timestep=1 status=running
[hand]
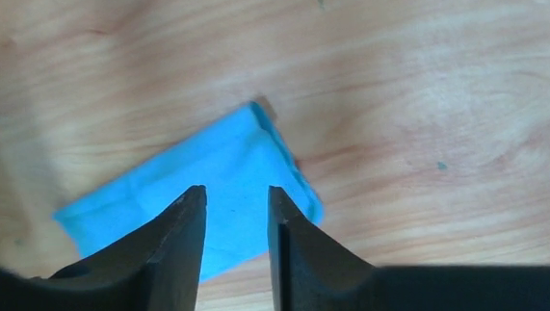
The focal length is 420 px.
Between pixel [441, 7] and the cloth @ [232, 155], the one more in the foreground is pixel [441, 7].
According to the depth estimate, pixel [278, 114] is 0.181 m from the camera.
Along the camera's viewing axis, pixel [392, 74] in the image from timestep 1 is 0.166 m out.
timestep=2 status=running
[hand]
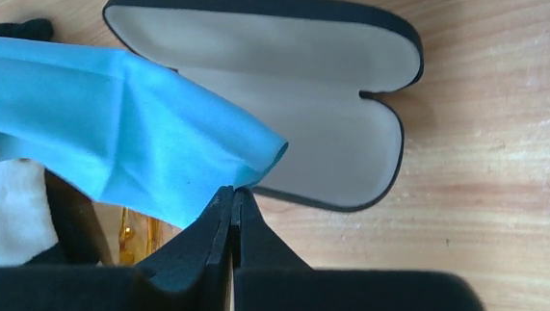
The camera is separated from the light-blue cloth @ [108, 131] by 0.153 m.
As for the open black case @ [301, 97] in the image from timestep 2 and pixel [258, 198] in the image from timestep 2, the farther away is pixel [258, 198] in the image from timestep 2.
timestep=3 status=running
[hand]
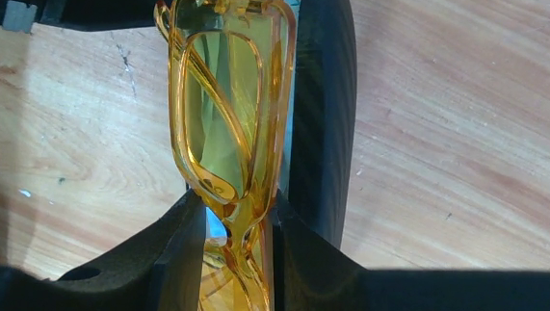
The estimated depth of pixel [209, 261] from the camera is 0.134 m.
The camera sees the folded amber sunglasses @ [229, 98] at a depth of 0.118 m.
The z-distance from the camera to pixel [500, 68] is 0.200 m.
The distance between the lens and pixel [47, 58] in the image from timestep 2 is 0.146 m.
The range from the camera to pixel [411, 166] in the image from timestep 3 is 0.221 m.
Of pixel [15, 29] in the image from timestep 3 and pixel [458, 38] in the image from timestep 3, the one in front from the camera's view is pixel [15, 29] in the image from timestep 3.
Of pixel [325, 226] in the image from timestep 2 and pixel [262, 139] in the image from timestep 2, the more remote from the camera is pixel [325, 226] in the image from timestep 2.
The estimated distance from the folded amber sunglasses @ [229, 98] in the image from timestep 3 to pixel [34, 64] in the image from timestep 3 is 0.145 m.
